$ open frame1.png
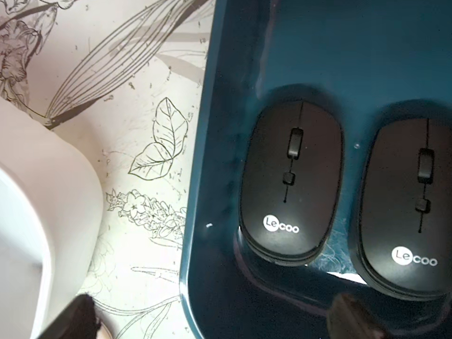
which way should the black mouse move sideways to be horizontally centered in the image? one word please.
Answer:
left
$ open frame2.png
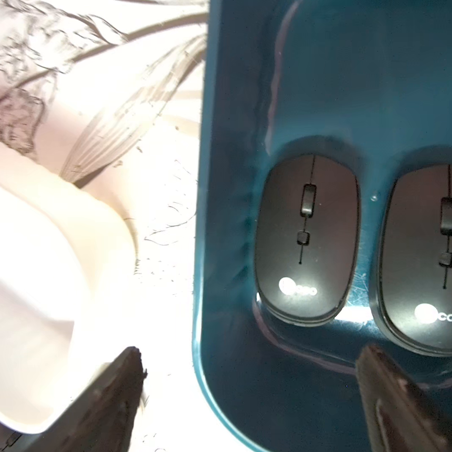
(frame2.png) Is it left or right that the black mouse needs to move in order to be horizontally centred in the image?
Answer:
left
